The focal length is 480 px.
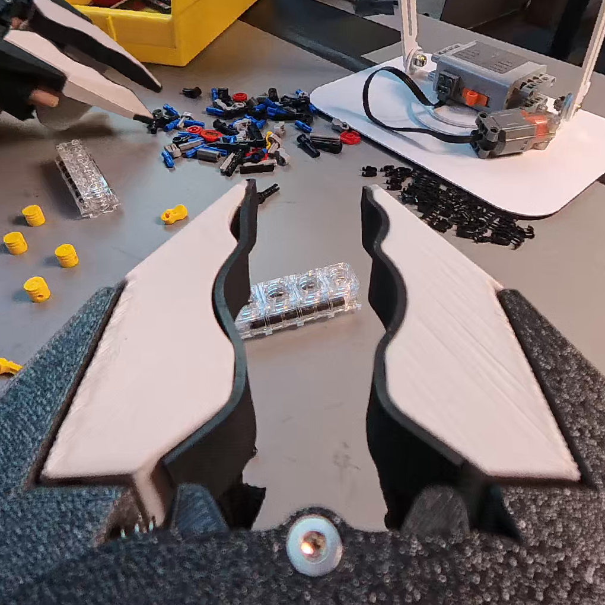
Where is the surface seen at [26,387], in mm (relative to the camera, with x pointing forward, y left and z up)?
(78, 43, -12)

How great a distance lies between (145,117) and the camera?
34.6cm

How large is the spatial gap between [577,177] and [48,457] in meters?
0.35

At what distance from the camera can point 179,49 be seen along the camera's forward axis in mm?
418

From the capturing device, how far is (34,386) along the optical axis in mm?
78

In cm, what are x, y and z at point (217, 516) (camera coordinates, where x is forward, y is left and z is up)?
(6.2, 1.0, -2.5)

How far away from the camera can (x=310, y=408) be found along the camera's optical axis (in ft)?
0.71

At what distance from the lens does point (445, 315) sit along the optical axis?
89mm

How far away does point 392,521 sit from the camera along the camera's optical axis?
0.19 m

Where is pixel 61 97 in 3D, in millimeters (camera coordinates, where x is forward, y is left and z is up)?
(321, 168, 146)

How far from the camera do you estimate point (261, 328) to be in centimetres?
23.4

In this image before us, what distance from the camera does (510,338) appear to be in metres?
0.08

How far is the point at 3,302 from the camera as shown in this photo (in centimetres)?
25.5
